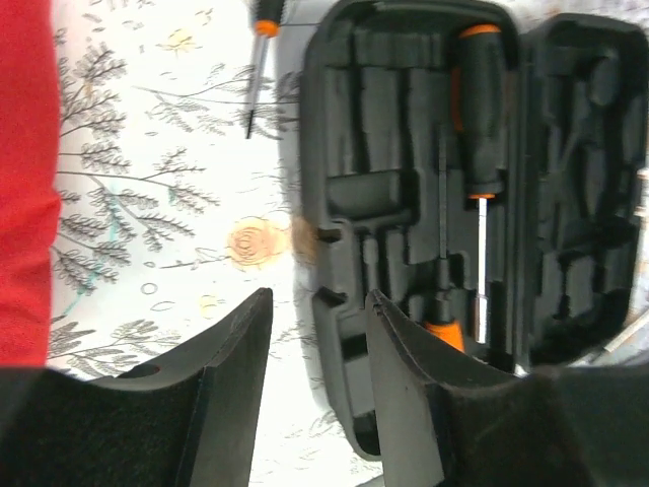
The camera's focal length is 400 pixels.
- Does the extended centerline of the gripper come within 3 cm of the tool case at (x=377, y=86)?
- no
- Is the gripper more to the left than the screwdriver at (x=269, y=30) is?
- no
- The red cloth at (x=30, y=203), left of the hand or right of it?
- Left, I think.
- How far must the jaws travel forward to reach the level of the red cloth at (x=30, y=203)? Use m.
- 0.027 m more.
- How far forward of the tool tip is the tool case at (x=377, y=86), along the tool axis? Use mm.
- 106 mm from the fingertips.
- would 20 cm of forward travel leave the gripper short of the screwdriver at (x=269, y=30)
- no
